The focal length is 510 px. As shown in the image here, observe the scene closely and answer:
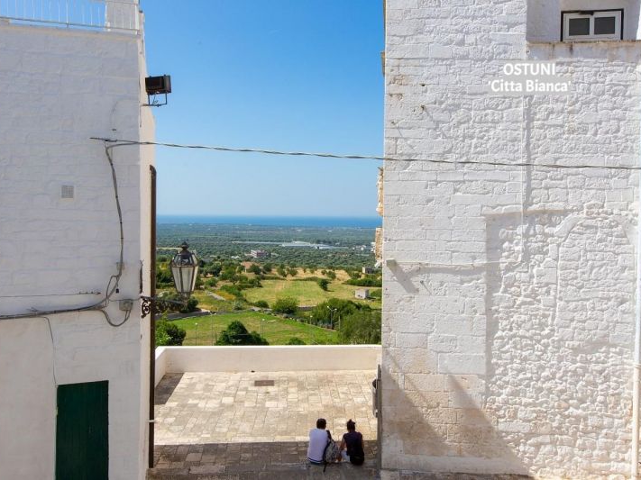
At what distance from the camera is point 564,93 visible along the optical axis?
682 centimetres

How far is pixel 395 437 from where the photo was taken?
278 inches

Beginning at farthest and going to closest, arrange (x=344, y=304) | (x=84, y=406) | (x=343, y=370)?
(x=344, y=304)
(x=343, y=370)
(x=84, y=406)

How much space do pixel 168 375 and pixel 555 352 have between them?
8042 mm

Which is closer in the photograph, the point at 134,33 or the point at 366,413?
the point at 134,33

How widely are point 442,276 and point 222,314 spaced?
2595 centimetres

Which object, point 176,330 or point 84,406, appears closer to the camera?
point 84,406

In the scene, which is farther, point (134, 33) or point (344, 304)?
point (344, 304)

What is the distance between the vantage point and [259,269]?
205 feet

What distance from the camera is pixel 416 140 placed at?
22.8ft

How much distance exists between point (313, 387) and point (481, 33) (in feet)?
23.9

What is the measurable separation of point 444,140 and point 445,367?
10.3 ft

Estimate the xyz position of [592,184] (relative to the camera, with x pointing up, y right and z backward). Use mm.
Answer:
(750, 3659, -6818)

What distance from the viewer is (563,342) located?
6867 millimetres

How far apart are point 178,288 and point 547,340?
497 cm

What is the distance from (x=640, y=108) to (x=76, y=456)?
833cm

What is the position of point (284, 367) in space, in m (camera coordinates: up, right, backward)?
(-2.94, -0.83, -11.61)

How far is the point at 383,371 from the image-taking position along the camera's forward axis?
278 inches

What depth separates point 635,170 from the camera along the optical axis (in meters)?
6.75

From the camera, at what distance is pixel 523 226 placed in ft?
22.6

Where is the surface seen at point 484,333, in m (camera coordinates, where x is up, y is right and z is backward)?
(-1.29, 2.25, -6.95)

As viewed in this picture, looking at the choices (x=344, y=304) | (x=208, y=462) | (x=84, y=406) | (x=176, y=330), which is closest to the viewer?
(x=84, y=406)

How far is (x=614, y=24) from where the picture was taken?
24.3 feet
